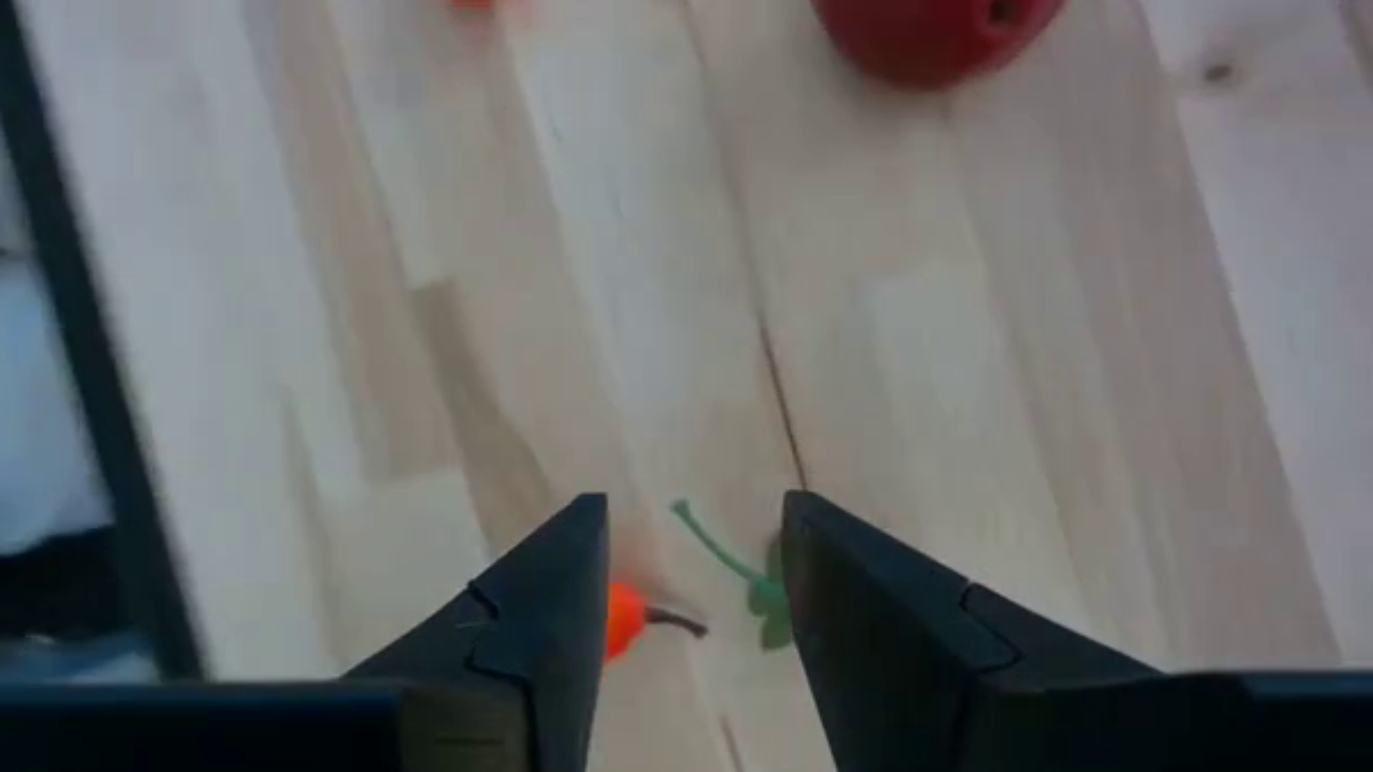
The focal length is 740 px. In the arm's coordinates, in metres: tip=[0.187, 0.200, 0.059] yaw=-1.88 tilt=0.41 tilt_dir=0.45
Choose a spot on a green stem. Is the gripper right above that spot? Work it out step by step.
Green stem: pixel (720, 554)
Spot straight below the gripper: (767, 467)
Gap right in the image ≈ -0.011 m
Gap up in the image ≈ -0.021 m
Image right, in the arm's axes = (cos(yaw), sin(yaw)) = (cos(-1.88), sin(-1.88)) = (-0.304, -0.953)
Image up, in the arm's axes = (-sin(yaw), cos(yaw)) = (0.953, -0.304)
Move = gap right × image right + gap up × image up = -0.011 × (-0.304, -0.953) + (-0.021) × (0.953, -0.304) = (-0.017, 0.017) m
Goal = tip + move = (0.187, 0.200) + (-0.017, 0.017) = (0.170, 0.217) m
Distance to move = √((-0.017)² + 0.017²) = 0.024 m
Lined up (within 0.02 m)? 0.024 ≥ 0.02, so no
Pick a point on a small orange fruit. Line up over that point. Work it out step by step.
Small orange fruit: pixel (634, 616)
Spot straight below the gripper: (767, 467)
Gap right in the image ≈ -0.030 m
Gap up in the image ≈ -0.036 m
Image right, in the arm's axes = (cos(yaw), sin(yaw)) = (cos(-1.88), sin(-1.88)) = (-0.304, -0.953)
Image up, in the arm's axes = (-sin(yaw), cos(yaw)) = (0.953, -0.304)
Move = gap right × image right + gap up × image up = -0.030 × (-0.304, -0.953) + (-0.036) × (0.953, -0.304) = (-0.025, 0.040) m
Goal = tip + move = (0.187, 0.200) + (-0.025, 0.040) = (0.162, 0.240) m
Distance to move = √((-0.025)² + 0.040²) = 0.047 m
Already lined up (within 0.02 m)? 0.047 ≥ 0.02, so no
